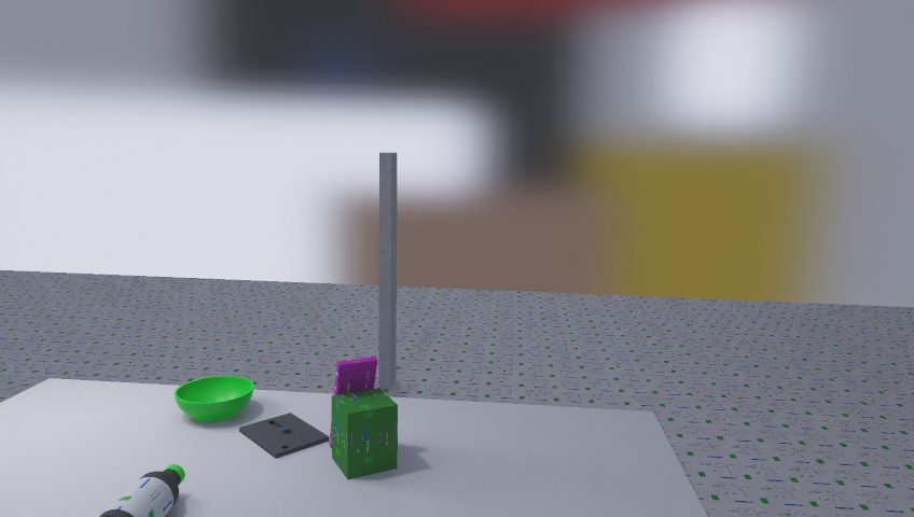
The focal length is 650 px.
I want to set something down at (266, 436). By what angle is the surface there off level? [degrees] 0
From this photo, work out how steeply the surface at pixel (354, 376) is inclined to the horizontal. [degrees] 74
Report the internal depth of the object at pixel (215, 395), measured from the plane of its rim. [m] 0.05
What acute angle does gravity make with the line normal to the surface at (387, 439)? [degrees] 90
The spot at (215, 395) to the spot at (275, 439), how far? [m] 0.23
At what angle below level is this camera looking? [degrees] 10
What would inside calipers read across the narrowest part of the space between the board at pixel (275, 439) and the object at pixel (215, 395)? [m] 0.04
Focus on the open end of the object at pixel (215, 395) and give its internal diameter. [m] 0.13
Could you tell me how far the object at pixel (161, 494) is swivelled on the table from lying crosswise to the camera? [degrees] 86
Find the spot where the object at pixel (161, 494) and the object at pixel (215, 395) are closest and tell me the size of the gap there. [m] 0.21
